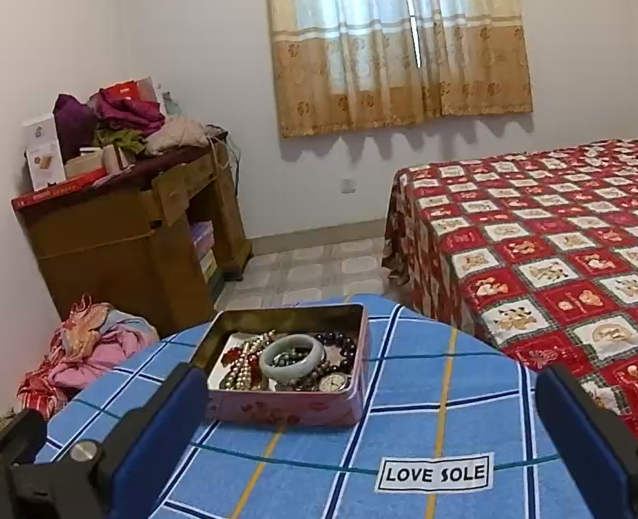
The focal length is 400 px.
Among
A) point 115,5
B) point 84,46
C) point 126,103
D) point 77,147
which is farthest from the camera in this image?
point 115,5

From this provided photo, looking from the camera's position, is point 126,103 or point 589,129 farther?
point 589,129

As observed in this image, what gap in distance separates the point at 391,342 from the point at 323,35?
2.017 m

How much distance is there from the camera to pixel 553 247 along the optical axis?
0.607 m

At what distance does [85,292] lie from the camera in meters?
1.339

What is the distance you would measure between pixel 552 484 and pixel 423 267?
850 millimetres

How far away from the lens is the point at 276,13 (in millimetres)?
1921

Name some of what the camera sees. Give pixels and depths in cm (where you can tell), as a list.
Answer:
- pale jade bangle (292, 355)
- pink metal tin (289, 404): 36.9 cm

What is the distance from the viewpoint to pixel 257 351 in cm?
47.3

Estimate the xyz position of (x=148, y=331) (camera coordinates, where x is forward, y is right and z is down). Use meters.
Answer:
(1.301, -0.608, 0.252)

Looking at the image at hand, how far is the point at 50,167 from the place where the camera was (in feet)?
3.933

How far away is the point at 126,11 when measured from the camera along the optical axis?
193.4 centimetres

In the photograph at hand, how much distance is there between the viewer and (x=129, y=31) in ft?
6.514

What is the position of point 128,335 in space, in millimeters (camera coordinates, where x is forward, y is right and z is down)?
(1240, -664, 258)

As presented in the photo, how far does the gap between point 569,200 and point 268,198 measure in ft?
6.051

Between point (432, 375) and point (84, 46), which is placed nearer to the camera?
point (432, 375)

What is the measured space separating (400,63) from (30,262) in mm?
2074

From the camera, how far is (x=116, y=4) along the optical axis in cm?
185.6
